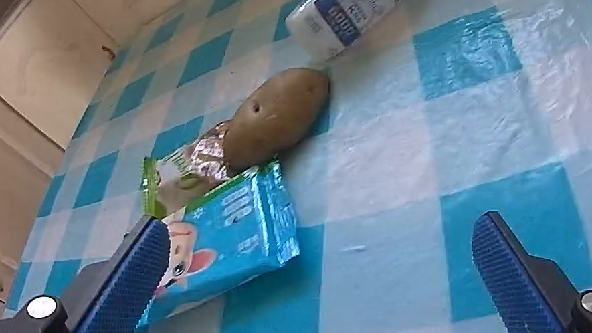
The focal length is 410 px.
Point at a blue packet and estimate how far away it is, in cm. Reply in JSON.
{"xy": [234, 233], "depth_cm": 19.8}
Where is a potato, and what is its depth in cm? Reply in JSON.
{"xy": [275, 119], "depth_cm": 22.9}
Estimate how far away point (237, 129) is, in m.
0.236
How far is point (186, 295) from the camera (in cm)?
18.1
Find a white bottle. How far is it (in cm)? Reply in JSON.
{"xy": [330, 19], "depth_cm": 24.7}
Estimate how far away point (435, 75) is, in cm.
21.8
